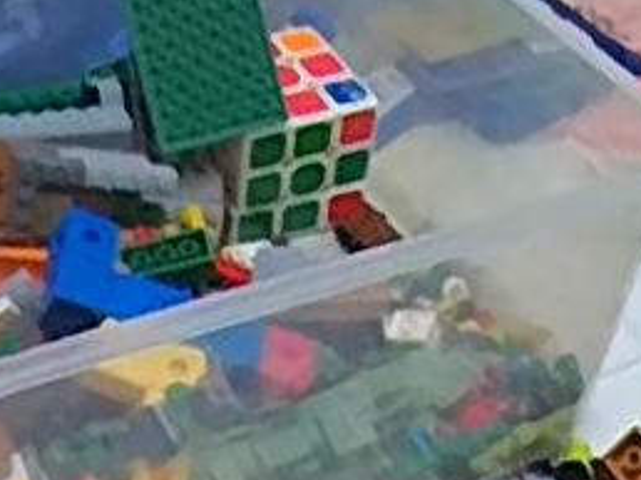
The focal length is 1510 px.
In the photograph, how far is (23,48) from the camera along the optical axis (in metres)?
0.587

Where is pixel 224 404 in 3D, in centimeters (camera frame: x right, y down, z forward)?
(-2.6, 4.4, 40.4)

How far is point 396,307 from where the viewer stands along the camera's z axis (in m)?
0.540

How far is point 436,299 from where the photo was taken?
0.554m

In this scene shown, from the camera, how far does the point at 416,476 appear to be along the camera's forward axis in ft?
1.585

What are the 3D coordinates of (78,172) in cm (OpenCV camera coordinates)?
(-8.3, -2.3, 51.4)

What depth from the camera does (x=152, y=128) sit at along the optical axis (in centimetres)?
53.5

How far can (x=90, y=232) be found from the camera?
43.7 cm

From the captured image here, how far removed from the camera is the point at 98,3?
604 mm

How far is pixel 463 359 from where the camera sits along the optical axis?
507 mm

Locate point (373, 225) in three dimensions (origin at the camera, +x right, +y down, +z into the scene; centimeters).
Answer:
(2.1, -0.6, 59.2)

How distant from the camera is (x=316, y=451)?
1.502 ft
